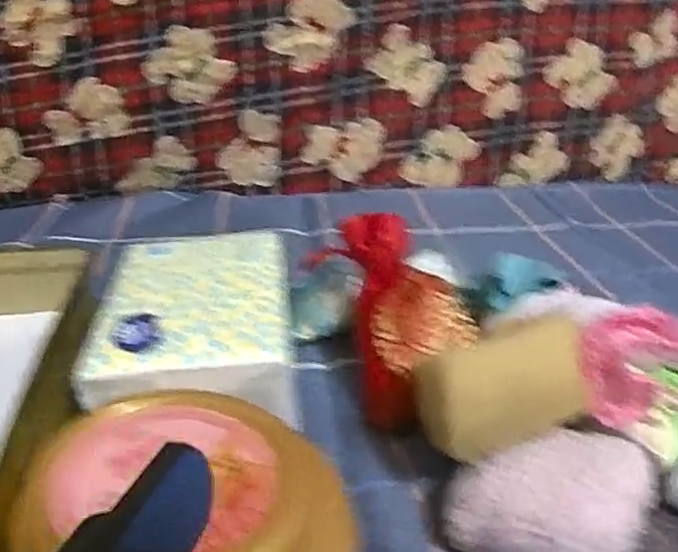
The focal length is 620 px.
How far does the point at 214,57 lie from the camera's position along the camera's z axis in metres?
0.501

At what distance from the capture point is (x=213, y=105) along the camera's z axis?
52.4 centimetres

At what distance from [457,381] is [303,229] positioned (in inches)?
11.97

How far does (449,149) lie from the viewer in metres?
0.590

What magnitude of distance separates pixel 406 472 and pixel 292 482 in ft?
0.279

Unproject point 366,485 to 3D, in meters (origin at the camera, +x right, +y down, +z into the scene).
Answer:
(0.009, 0.087, 0.246)

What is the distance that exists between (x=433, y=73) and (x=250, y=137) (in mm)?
180

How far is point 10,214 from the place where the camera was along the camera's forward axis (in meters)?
0.516

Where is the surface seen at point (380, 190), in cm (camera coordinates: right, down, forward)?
(3.8, -8.1, 58.0)

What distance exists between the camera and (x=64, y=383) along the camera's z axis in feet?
0.856

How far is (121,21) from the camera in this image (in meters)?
0.467

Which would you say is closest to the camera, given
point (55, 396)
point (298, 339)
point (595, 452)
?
point (595, 452)

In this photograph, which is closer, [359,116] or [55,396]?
[55,396]

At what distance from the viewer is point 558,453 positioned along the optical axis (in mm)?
207

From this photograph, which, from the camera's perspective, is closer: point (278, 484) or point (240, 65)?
point (278, 484)

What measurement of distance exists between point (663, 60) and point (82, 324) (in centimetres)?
60.2

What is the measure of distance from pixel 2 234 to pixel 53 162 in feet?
0.270

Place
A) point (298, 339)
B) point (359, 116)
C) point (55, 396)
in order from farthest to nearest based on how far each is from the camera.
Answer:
point (359, 116) → point (298, 339) → point (55, 396)

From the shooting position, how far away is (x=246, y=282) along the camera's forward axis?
0.967 feet

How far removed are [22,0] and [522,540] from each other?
52.7cm

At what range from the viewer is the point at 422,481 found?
0.246 m

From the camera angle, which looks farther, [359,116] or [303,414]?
[359,116]

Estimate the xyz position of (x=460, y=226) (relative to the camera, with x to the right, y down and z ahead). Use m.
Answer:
(0.102, -0.042, 0.509)
